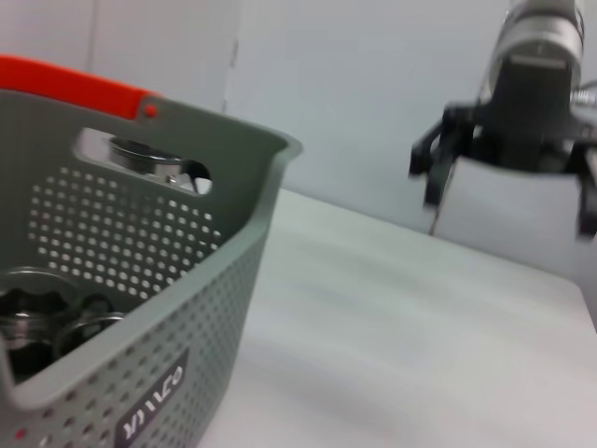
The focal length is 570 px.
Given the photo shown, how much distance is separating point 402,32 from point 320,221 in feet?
0.973

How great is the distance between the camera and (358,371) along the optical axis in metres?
0.483

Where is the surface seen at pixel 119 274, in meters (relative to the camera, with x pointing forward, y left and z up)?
(0.448, 0.135, -0.037)

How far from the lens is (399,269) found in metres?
0.720

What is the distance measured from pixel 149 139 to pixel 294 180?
0.533 metres

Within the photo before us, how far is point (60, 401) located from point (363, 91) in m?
0.755

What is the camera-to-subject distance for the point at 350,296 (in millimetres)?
613

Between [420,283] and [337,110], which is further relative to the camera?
[337,110]

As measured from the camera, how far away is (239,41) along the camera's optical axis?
0.900 meters

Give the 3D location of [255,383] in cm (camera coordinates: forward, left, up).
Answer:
(43.6, 2.8, -11.9)

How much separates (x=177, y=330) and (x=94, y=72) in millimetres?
427

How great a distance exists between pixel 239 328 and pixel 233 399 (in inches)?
3.01

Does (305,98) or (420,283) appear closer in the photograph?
(420,283)

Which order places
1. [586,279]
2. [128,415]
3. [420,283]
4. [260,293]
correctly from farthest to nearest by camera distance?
[586,279] > [420,283] > [260,293] > [128,415]

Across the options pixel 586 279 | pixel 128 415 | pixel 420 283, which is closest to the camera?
pixel 128 415

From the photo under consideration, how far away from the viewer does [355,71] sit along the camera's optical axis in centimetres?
85.7

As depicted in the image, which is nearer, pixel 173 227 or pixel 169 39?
pixel 173 227

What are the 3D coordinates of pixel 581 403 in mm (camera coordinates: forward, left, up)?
(520, -262, -160)

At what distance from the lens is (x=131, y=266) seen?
44.4cm

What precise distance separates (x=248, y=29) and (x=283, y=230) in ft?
1.131

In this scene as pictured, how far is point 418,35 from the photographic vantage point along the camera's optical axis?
2.678ft

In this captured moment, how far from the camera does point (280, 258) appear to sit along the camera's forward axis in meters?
0.668

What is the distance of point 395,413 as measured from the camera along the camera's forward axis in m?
0.441
